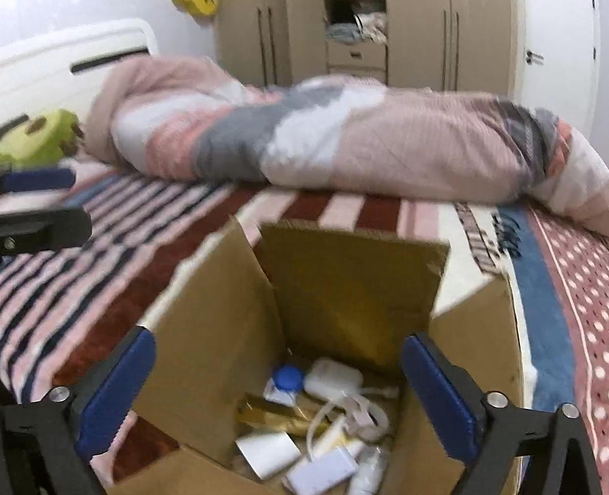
Where along the depth axis is the green plush toy, counting from the camera? Answer "missing" if you can't see it.
Answer:
approx. 626 mm
Where in the image do you see a white case, and how far from the camera (in mm)? Answer "missing" if you can't see it.
Answer:
[334, 378], 275 mm
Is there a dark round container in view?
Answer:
no
